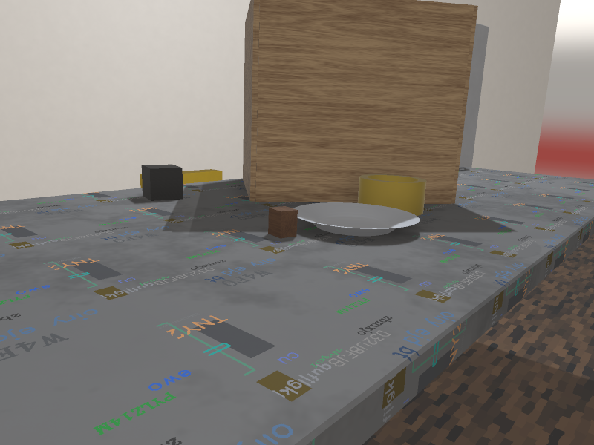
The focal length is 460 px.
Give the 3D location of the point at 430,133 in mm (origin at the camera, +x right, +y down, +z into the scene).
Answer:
(213, -143, 738)

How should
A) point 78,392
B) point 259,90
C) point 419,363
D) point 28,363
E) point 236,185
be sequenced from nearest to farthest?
point 78,392
point 28,363
point 419,363
point 259,90
point 236,185

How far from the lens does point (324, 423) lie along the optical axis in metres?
0.201

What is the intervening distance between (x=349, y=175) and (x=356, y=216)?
13.5 centimetres

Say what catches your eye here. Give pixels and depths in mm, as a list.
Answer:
- plate [356, 218]: 606 mm
- block [162, 182]: 692 mm

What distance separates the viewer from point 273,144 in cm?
70.3

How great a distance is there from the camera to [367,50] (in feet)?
2.274

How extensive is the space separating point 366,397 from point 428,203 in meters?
0.582

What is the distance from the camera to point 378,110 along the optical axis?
2.351 ft

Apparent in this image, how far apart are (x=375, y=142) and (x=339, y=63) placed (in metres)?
0.132

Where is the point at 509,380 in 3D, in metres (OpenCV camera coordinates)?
(0.643, 0.479, 1.396)

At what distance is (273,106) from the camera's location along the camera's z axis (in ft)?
2.264

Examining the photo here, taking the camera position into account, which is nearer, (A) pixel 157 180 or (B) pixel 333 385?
(B) pixel 333 385

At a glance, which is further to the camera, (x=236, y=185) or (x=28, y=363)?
(x=236, y=185)

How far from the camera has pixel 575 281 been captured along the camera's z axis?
2.340 metres

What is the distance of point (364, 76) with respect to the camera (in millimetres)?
701

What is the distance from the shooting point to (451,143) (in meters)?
0.747

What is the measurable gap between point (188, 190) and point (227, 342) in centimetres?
56.7
